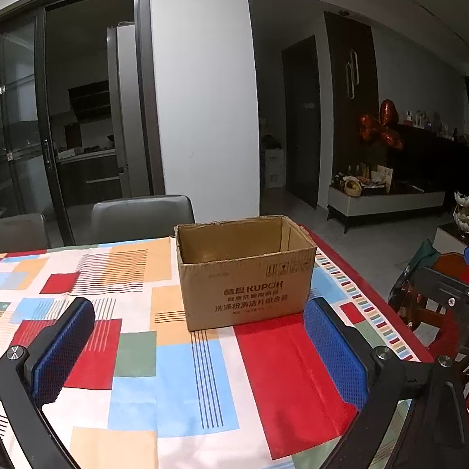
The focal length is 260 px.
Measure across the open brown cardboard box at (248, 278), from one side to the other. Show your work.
Physical size ≈ 20.4 cm
Opposite edges: (243, 219), (253, 321)
Size in pixels = √((253 - 243)² + (321 - 219)²) = 102 px
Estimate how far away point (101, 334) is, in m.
0.44
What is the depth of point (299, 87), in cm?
273.4
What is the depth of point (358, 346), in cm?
7.2
